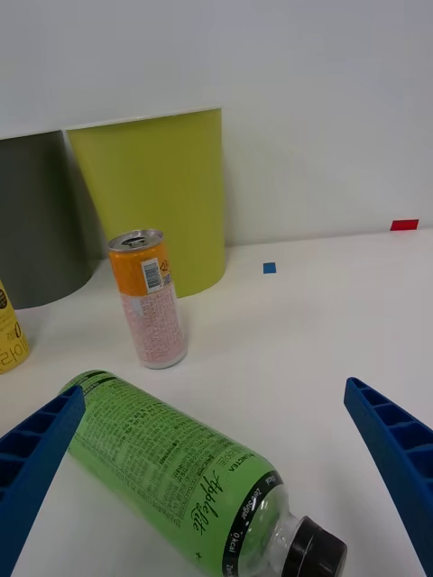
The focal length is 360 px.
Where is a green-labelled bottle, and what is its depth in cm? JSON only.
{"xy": [180, 470], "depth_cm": 19.1}
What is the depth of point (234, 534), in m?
0.167
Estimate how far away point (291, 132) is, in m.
0.545
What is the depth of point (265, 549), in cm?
17.4
